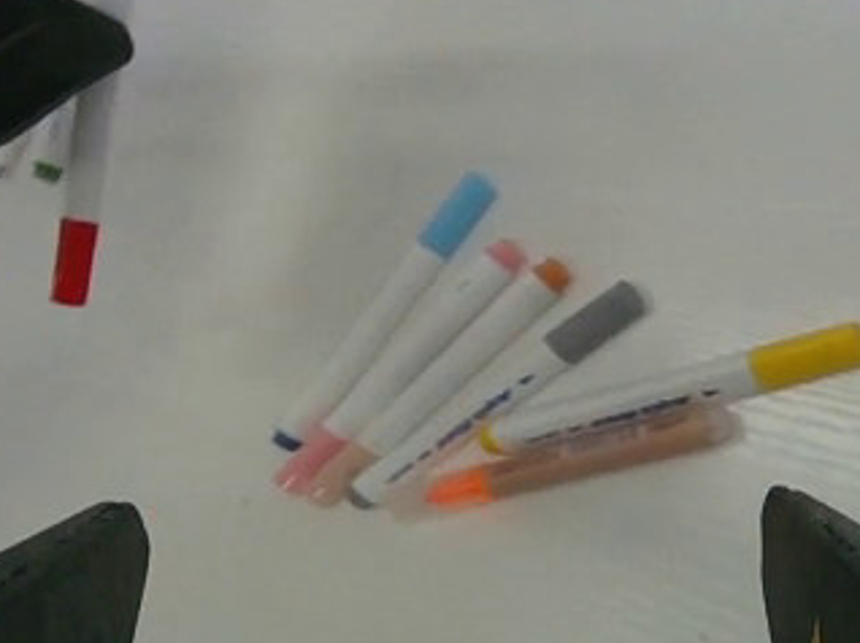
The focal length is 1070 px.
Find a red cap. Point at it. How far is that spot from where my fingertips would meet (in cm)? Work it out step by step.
Where the fingertips would meet: pixel (448, 518), depth ≈ 14.9 cm
Red cap: pixel (71, 260), depth ≈ 36.1 cm
Forward = object depth - fingertip depth = 36.1 - 14.9 = 21.2 cm
Right of the fingertips ≈ -13.5 cm
Down from the fingertips ≈ -6.0 cm
Total distance = √(forward² + right² + down²) = √(21.2² + (-13.5)² + (-6.0)²) = 25.8 cm
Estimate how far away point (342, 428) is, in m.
0.380
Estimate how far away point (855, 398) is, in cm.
28.9
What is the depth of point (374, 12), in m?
0.415
